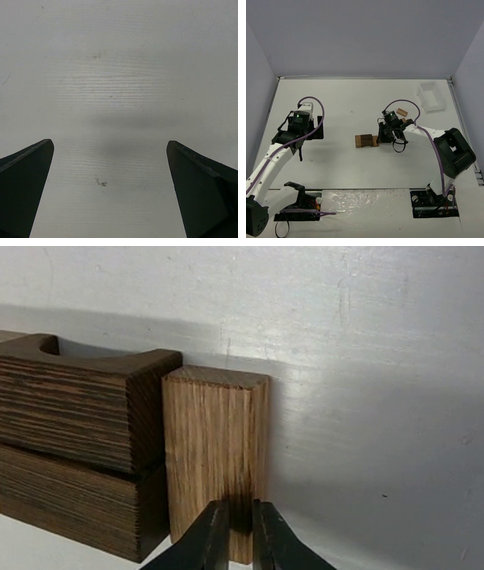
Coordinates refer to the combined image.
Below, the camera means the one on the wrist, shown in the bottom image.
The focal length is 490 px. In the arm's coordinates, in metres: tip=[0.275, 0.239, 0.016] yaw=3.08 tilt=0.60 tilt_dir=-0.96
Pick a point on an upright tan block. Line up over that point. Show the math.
Upright tan block: pixel (216, 445)
Going straight down, the gripper lands at: (239, 511)
Offset right in the picture ~ -0.006 m
Offset up in the picture ~ 0.022 m
Picture right, in the arm's axes = (cos(yaw), sin(yaw)) = (cos(3.08), sin(3.08)) = (-0.998, 0.062)
Picture up, in the arm's axes = (-sin(yaw), cos(yaw)) = (-0.062, -0.998)
Move = offset right * picture right + offset up * picture up = -0.006 * (-0.998, 0.062) + 0.022 * (-0.062, -0.998) = (0.005, -0.022) m
New position = tip + move = (0.275, 0.239) + (0.005, -0.022) = (0.280, 0.217) m
Length of the move = sqrt(0.005**2 + (-0.022)**2) = 0.023 m
Lined up before moving (within 0.02 m)? 0.023 >= 0.02, so no
